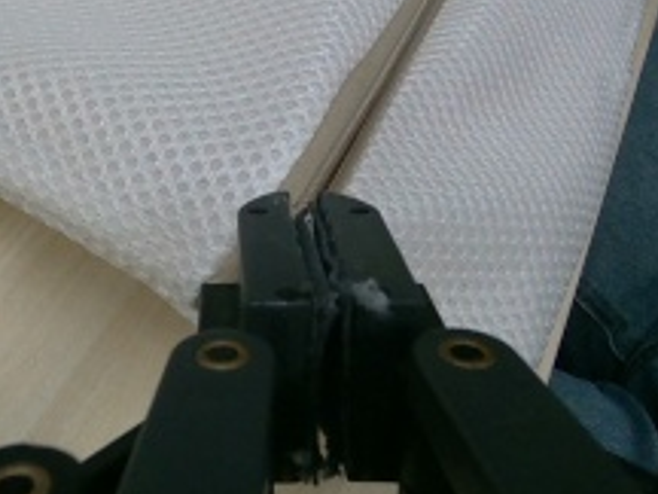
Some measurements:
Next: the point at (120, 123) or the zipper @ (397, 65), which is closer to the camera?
the point at (120, 123)

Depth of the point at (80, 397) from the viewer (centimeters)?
15.2 cm

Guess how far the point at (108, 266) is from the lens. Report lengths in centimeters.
16.8 cm

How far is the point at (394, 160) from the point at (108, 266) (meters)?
0.088 m

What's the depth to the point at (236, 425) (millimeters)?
62 mm

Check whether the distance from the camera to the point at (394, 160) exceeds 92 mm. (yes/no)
yes

